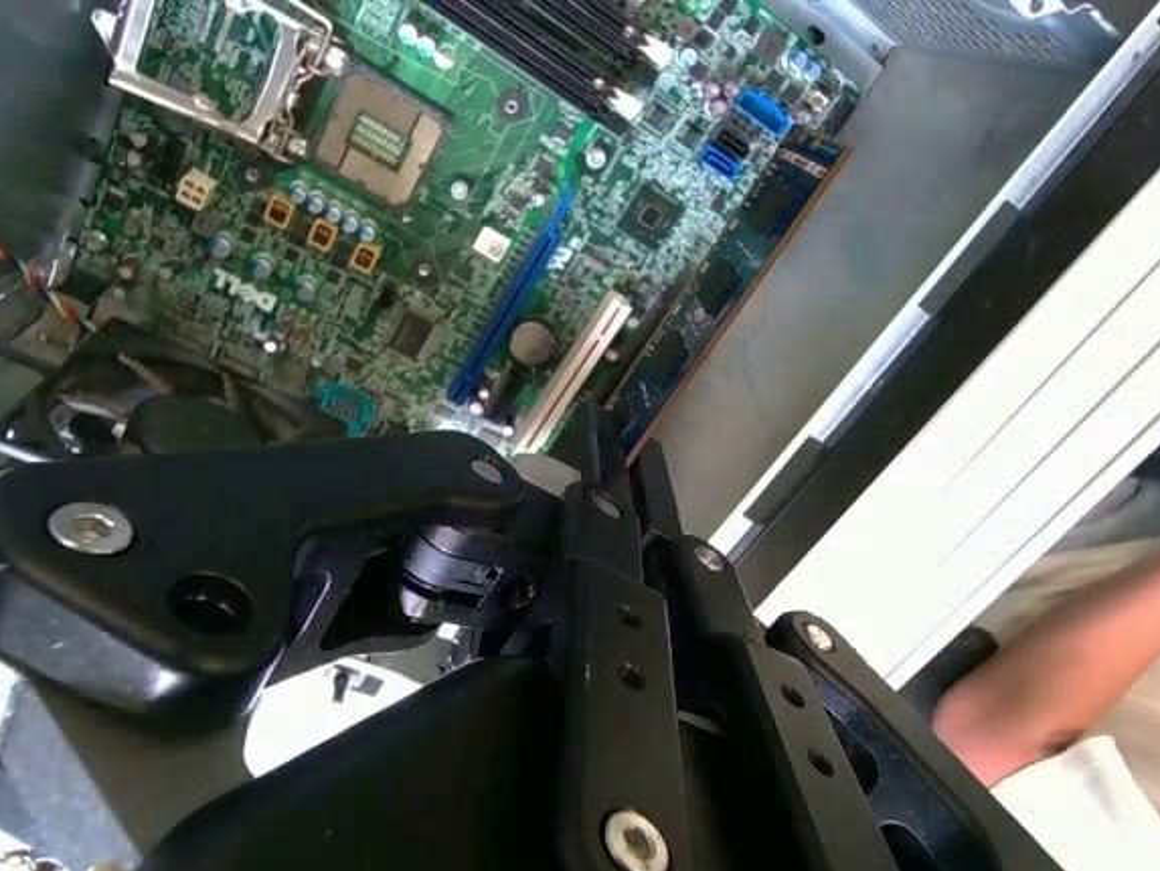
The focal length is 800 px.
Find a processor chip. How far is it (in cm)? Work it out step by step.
Location: (381, 136)
Opposite edges: (354, 182), (402, 91)
Span in pixels = sqrt((402 - 354)^2 + (182 - 91)^2) = 103 px
Real span ≈ 4.0 cm
Distance = focal length * real span / span in pixels = 800 * 4.0 / 103 = 31.1 cm
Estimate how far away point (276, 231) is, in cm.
32.8
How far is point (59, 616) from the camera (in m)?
0.06
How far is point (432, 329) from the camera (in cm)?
35.7
